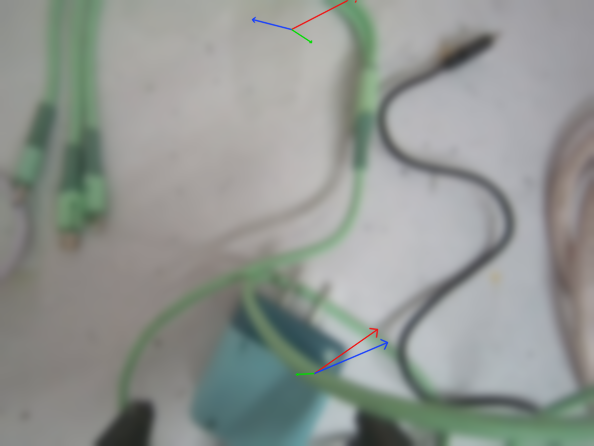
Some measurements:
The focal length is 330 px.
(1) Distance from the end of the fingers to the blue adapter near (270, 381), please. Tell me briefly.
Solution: Around 1.7 centimeters, I'd say.
